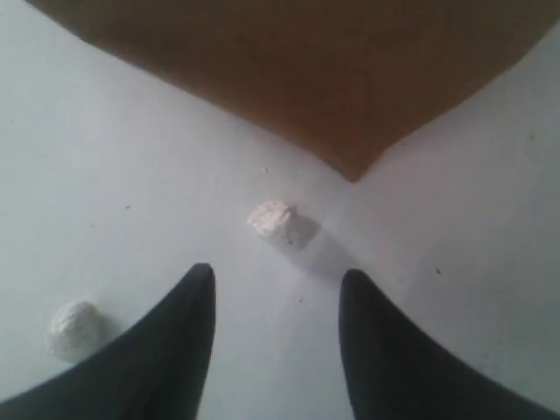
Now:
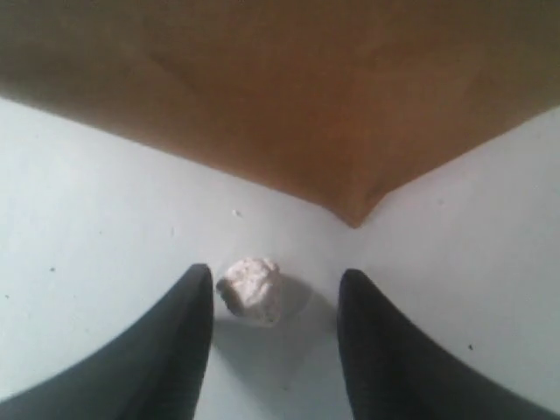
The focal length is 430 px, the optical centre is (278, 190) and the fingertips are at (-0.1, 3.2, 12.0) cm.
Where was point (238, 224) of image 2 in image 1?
[265, 178]
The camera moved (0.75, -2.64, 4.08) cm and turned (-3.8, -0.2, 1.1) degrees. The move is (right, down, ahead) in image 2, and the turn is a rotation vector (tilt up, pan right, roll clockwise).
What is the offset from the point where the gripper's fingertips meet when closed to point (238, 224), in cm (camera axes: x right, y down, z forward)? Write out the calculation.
Match in image 1: (265, 178)
Lens distortion: small
Corrected for the turn = (265, 178) rotated by (3.8, 0.2, -1.1) degrees = (266, 150)
Disparity in y = 150 − 224 = -74 px
Pixels from centre = 150 − 190 = -40 px
Depth = (focal length × move down − pixels from centre × move ahead) ÷ disparity = (430 × (-2.64) − (-40) × 4.08) ÷ (-74) = (-1135.2 − (-163.2)) ÷ (-74) = -972 ÷ (-74) = 13.1 cm
Right of the camera = (x − centre x) × depth ÷ focal length = (238 − 278) × 13.1 ÷ 430 = -1.2 cm
Down from the camera = (y − centre y) × depth ÷ focal length = (224 − 190) × 13.1 ÷ 430 = 1.0 cm
Offset = (right, down, depth) − fingertips = (-1.2, 1.0, 13.1) − (-0.1, 3.2, 12.0) = (-1.1, -2.2, 1.1) cm
Would closing now pinch that exact spot? no
